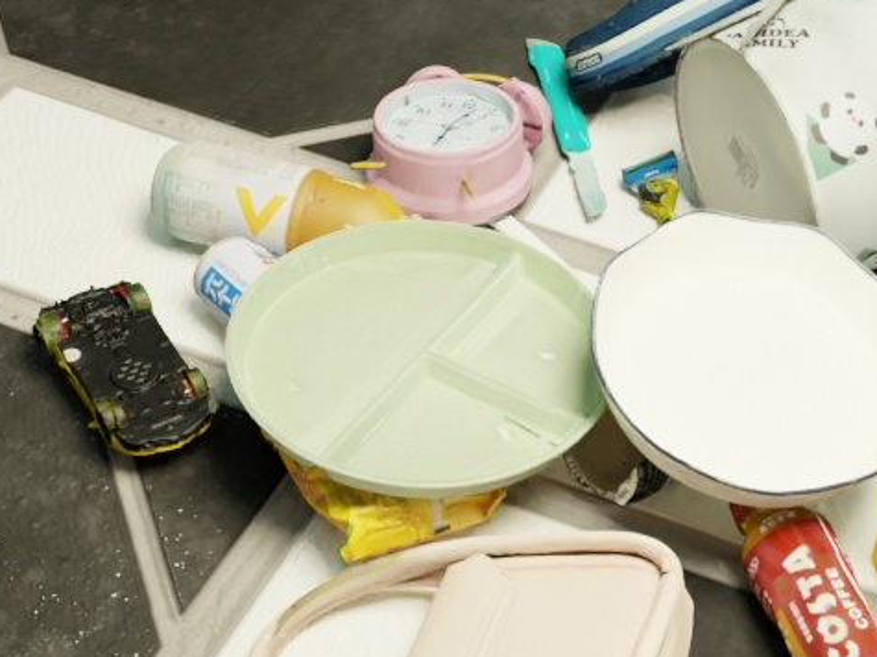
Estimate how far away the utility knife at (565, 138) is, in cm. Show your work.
Edges: (536, 38), (597, 220)
Actual size across the view ≈ 14.3 cm
Size in pixels = √((597 − 536)² + (220 − 38)²) = 192 px
Focal length ≈ 1690 px
Depth = focal length × actual size ÷ size in pixels = 1690 × 14.3 ÷ 192 = 125.9 cm
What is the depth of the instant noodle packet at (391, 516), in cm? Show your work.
Edges: (281, 457), (505, 496)
Actual size across the view ≈ 13.3 cm
Size in pixels = √((505 − 281)² + (496 − 457)²) = 227 px
Depth = focal length × actual size ÷ size in pixels = 1690 × 13.3 ÷ 227 = 99.0 cm
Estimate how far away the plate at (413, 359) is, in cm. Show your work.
Edges: (225, 364), (594, 364)
Actual size across the view ≈ 21.9 cm
Size in pixels = 594 − 225 = 369 px
Depth = focal length × actual size ÷ size in pixels = 1690 × 21.9 ÷ 369 = 100.3 cm
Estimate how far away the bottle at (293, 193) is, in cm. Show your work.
Edges: (152, 184), (407, 215)
Actual size across the view ≈ 17.1 cm
Size in pixels = √((407 − 152)² + (215 − 184)²) = 257 px
Depth = focal length × actual size ÷ size in pixels = 1690 × 17.1 ÷ 257 = 112.4 cm
